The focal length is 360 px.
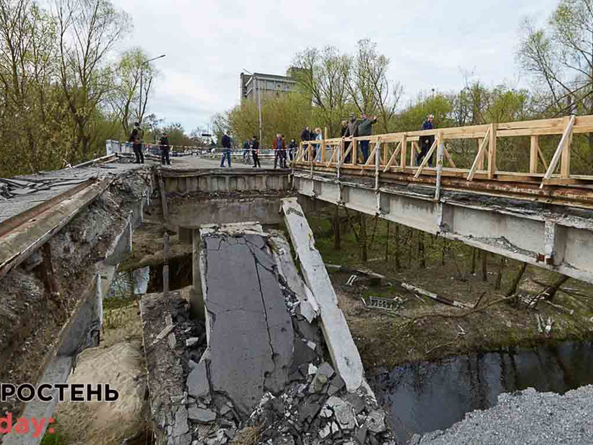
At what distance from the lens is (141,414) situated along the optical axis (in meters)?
8.83

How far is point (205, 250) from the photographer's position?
949 centimetres

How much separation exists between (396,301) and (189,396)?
10528mm

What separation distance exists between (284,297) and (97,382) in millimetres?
6072

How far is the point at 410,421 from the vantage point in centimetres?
991

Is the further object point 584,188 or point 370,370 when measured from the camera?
point 370,370

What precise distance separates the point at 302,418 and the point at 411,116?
23.6 metres

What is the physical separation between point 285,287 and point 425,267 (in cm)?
1313

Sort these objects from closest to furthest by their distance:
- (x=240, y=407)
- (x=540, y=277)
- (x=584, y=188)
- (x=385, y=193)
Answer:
(x=584, y=188), (x=240, y=407), (x=385, y=193), (x=540, y=277)

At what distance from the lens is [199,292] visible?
471 inches

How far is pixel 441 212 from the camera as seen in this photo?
6487 millimetres

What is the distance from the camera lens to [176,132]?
178 ft

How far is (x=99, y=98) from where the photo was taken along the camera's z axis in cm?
2202

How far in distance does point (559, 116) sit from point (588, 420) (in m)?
10.4

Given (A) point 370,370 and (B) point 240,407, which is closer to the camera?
(B) point 240,407

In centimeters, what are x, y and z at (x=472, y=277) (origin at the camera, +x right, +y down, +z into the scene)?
(864, 272, 1801)

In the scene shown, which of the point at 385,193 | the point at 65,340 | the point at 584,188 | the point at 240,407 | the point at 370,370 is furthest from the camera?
the point at 370,370

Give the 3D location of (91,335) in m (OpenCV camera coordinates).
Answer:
(-1.88, 1.03, 3.29)

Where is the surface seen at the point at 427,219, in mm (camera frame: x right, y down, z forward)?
(2521, -51, 7045)

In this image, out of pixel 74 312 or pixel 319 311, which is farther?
pixel 319 311

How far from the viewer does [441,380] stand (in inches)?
453

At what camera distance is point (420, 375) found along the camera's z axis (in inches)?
459

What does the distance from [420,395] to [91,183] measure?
34.2 feet
